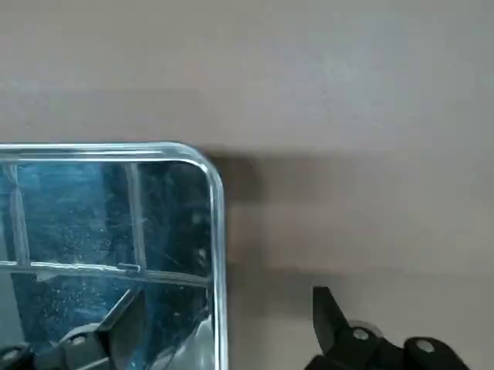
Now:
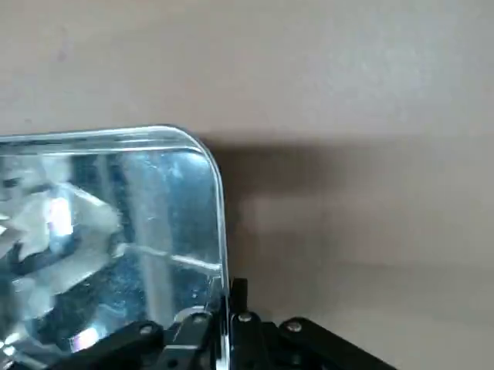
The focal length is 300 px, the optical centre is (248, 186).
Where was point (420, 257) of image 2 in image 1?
[344, 239]
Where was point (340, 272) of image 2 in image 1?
[272, 254]
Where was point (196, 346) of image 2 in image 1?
on the gripper
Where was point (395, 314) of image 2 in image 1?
hidden
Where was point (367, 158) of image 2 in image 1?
[298, 142]
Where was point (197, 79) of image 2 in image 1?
[137, 54]
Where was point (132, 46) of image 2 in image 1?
[67, 12]
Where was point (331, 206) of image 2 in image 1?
[264, 188]
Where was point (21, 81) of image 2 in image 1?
out of view
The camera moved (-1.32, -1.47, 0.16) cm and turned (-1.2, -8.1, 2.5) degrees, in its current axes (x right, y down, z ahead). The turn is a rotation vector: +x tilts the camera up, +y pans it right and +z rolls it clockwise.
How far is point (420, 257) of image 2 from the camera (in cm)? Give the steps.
Same point in image 1: (344, 239)
Lens distortion: small
With the camera's turn undone = (344, 239) rotated by (1.2, 8.1, -2.5) degrees = (395, 230)
Disparity in y = 230 - 257 = -27 px
Pixels from centre = 230 - 186 = 44 px
Depth = (focal length × move down - pixels from centre × move ahead) / disparity = (300 × (-1.47) - 44 × 0.16) / (-27) = (-441 - 7.04) / (-27) = -448.04 / (-27) = 16.6 cm
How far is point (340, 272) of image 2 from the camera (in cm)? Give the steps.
Same point in image 1: (272, 254)
Lens distortion: small
With the camera's turn undone = (272, 254) rotated by (1.2, 8.1, -2.5) degrees = (318, 247)
Disparity in y = 247 - 272 = -25 px
Pixels from centre = 247 - 186 = 61 px
Depth = (focal length × move down - pixels from centre × move ahead) / disparity = (300 × (-1.47) - 61 × 0.16) / (-25) = (-441 - 9.76) / (-25) = -450.76 / (-25) = 18.0 cm
